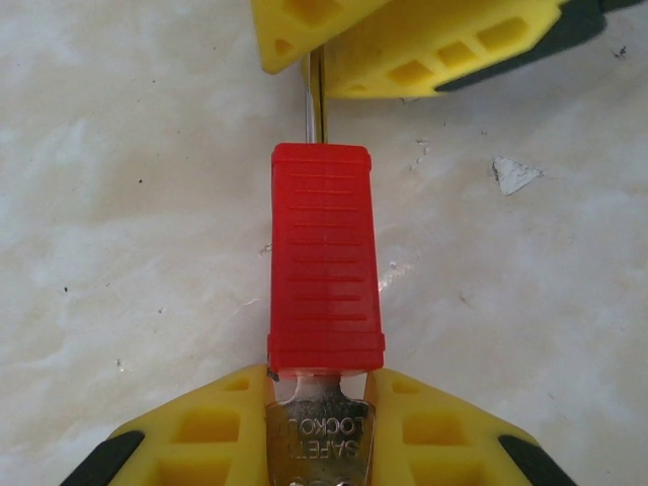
Give the depth of the key at (319,431) relative to the camera. [cm]

8.0

The small chip at (514,174) — depth? [cm]

12.7

How far does the camera sit from the thin silver shackle at (315,110)? [cm]

10.7

Estimate the true distance between the key at (319,431) and the small chip at (514,174). [cm]

9.9

Pixel (474,192) nearer to the lens than the red padlock at (324,263)?

No

